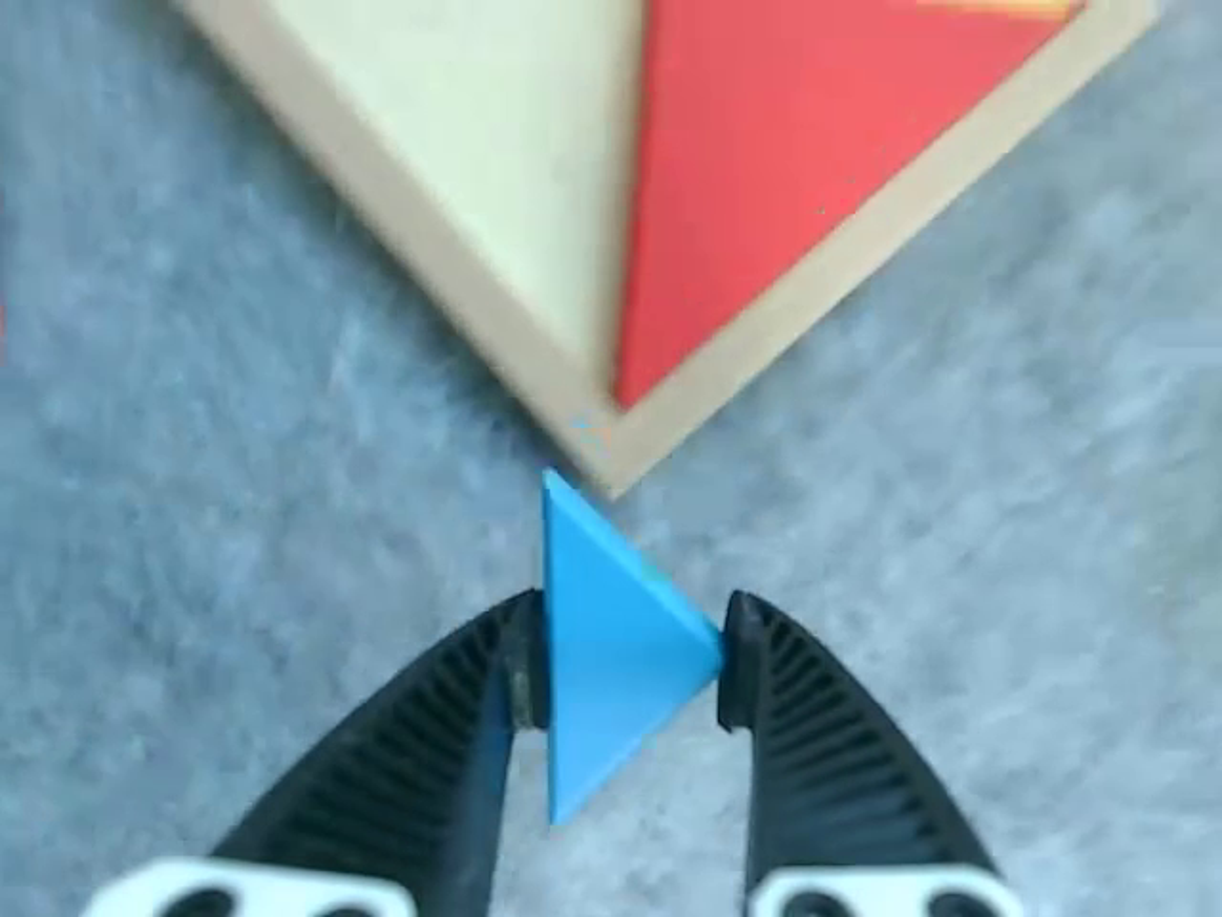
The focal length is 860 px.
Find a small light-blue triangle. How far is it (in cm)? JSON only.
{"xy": [606, 673], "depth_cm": 12.0}
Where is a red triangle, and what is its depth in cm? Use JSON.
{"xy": [802, 153], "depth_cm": 13.8}
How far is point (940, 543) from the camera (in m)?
0.162
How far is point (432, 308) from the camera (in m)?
0.144
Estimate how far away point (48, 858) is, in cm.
15.0
